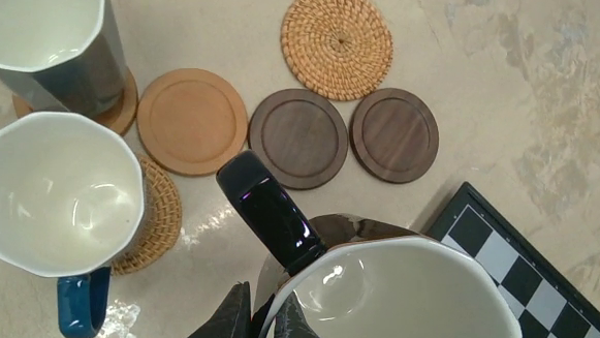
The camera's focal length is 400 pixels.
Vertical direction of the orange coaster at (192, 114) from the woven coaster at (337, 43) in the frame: down
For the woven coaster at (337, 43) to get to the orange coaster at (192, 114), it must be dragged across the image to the left.
